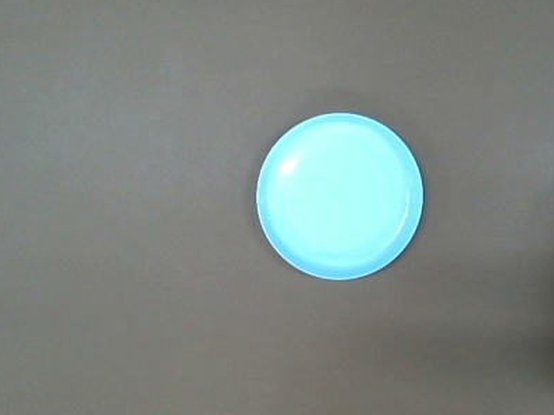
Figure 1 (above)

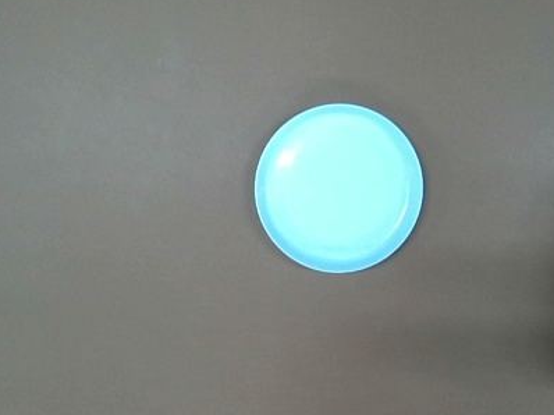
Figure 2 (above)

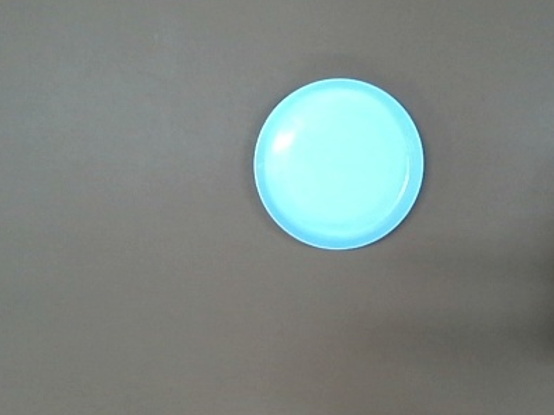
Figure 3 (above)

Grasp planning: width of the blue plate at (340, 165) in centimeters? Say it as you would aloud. nineteen centimetres
